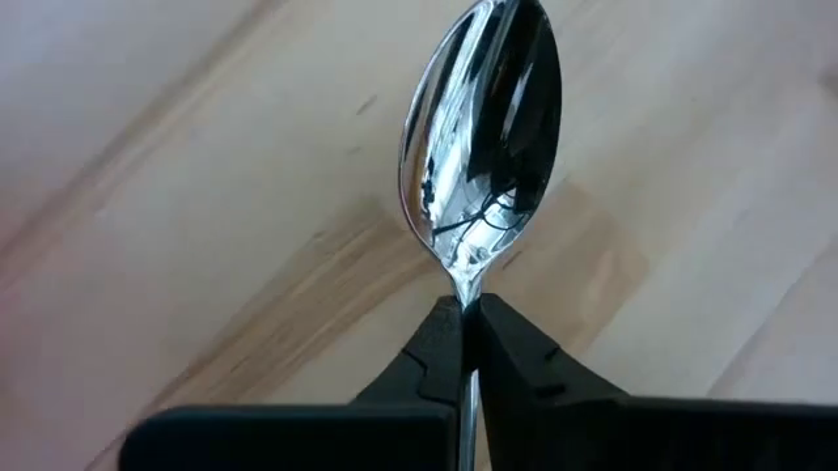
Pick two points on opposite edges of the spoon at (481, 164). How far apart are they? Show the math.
Physical size ≈ 3.7 cm
Opposite edges: (402, 141), (546, 184)
Apparent size = sqrt((546 - 402)^2 + (184 - 141)^2) = 150 px
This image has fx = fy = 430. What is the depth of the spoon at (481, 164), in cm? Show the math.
Depth = focal length * physical size / apparent size = 430 * 3.7 / 150 = 10.6 cm
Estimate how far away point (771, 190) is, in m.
0.145
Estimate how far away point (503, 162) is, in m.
0.102
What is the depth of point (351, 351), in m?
0.122
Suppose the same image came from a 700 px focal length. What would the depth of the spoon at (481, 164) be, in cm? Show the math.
Depth = focal length * physical size / apparent size = 700 * 3.7 / 150 = 17.3 cm
